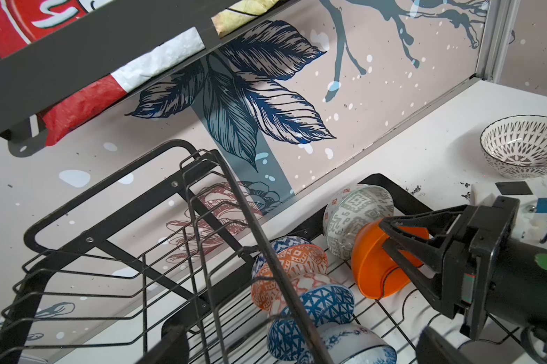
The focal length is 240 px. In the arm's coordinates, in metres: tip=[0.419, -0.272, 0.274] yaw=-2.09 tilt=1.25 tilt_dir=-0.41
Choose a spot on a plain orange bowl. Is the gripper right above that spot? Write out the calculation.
Plain orange bowl: pixel (376, 267)
Spot straight below the gripper: (306, 347)
Offset right in the picture ≈ 0.045 m
Offset up in the picture ≈ 0.125 m
Picture right, in the arm's axes = (cos(yaw), sin(yaw)) = (cos(-2.09), sin(-2.09)) = (-0.496, -0.868)
Picture up, in the arm's axes = (-sin(yaw), cos(yaw)) = (0.868, -0.496)
Move = offset right * picture right + offset up * picture up = 0.045 * (-0.496, -0.868) + 0.125 * (0.868, -0.496) = (0.086, -0.101) m
Target = tip + move = (0.419, -0.272) + (0.086, -0.101) = (0.505, -0.373) m
Length of the move = sqrt(0.086^2 + (-0.101)^2) = 0.133 m
Lined up (within 0.02 m)? 0.133 >= 0.02, so no
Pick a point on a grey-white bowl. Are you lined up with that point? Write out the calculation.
Grey-white bowl: pixel (357, 213)
Spot straight below the gripper: (306, 347)
Offset right in the picture ≈ 0.036 m
Offset up in the picture ≈ 0.195 m
Picture right, in the arm's axes = (cos(yaw), sin(yaw)) = (cos(-2.09), sin(-2.09)) = (-0.496, -0.868)
Picture up, in the arm's axes = (-sin(yaw), cos(yaw)) = (0.868, -0.496)
Move = offset right * picture right + offset up * picture up = 0.036 * (-0.496, -0.868) + 0.195 * (0.868, -0.496) = (0.151, -0.128) m
Target = tip + move = (0.419, -0.272) + (0.151, -0.128) = (0.570, -0.400) m
Length of the move = sqrt(0.151^2 + (-0.128)^2) = 0.198 m
Lined up (within 0.02 m)? 0.198 >= 0.02, so no
